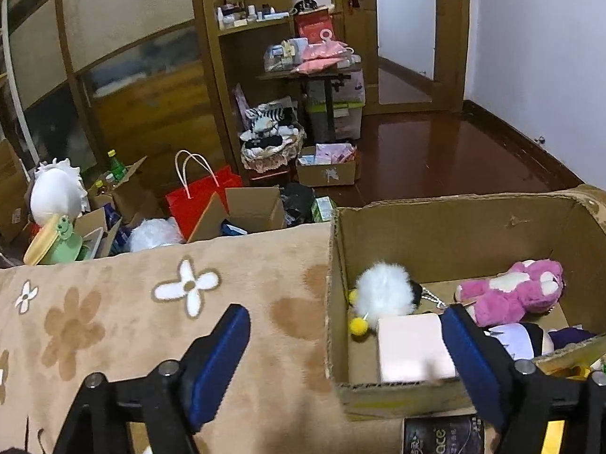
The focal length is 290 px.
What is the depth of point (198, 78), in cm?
97.6
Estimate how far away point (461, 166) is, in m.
1.38
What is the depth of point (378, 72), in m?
1.66
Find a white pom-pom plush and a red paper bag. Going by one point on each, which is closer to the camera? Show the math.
White pom-pom plush: pixel (386, 293), depth ≈ 23.7 cm
Red paper bag: pixel (189, 202), depth ≈ 71.0 cm
Comparison: 23.7 < 71.0
Answer: white pom-pom plush
